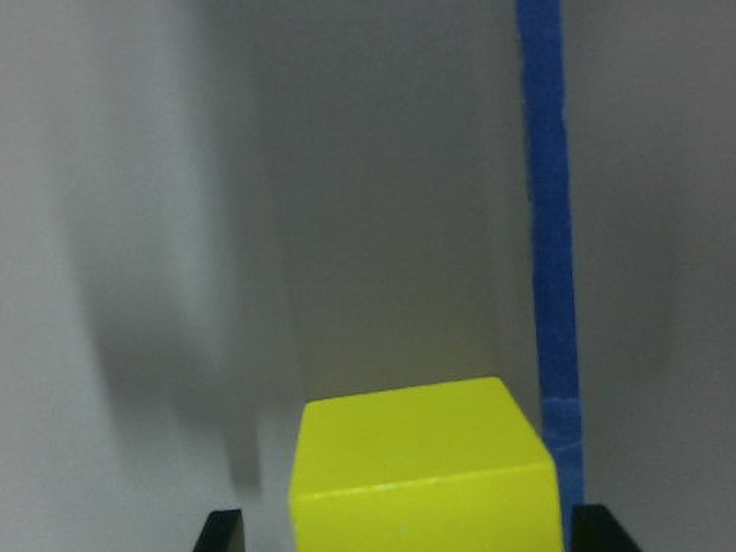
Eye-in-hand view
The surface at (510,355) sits 16.9 centimeters from the camera.
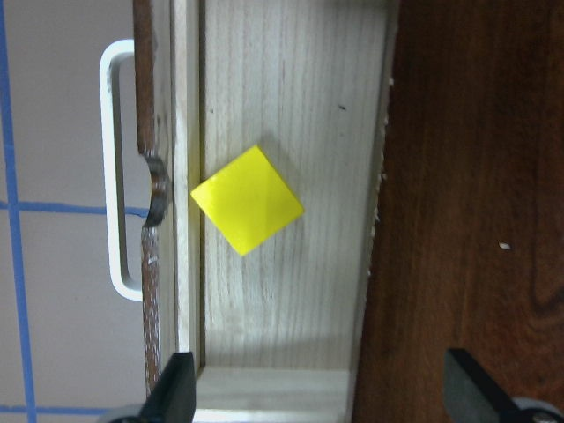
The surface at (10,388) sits 45.1 centimeters from the camera.
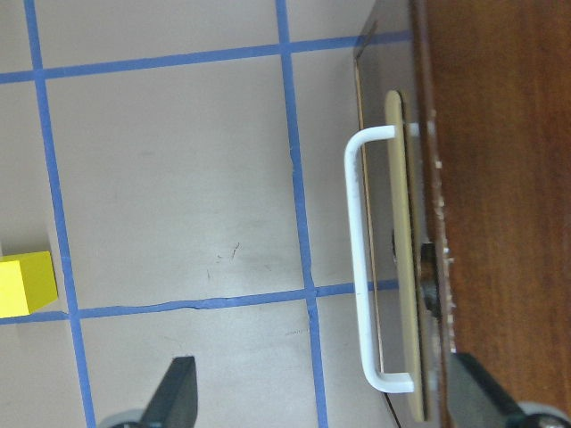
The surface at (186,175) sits 40.8 centimeters from the camera.
